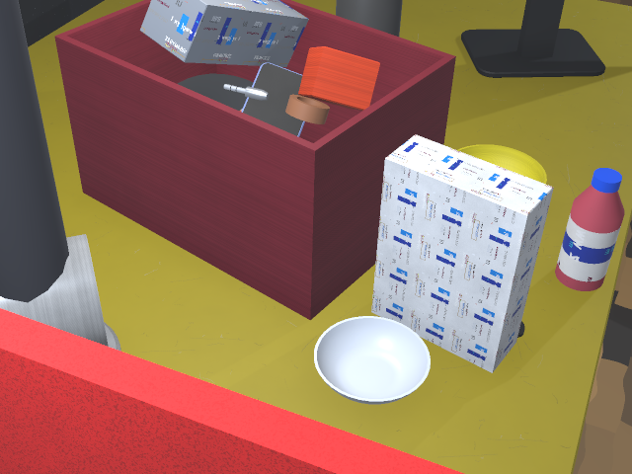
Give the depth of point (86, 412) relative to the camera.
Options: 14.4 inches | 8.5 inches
14.4 inches
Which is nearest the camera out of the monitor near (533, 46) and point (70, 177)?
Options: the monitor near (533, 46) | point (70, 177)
point (70, 177)
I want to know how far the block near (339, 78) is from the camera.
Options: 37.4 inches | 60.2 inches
37.4 inches
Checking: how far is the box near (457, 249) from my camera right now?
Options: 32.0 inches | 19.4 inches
32.0 inches
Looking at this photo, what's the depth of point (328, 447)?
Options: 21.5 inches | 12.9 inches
12.9 inches
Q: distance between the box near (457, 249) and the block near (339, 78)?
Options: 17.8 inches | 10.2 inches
10.2 inches
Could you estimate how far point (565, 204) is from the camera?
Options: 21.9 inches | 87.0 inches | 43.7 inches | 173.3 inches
43.7 inches
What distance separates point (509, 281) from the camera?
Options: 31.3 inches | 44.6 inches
31.3 inches
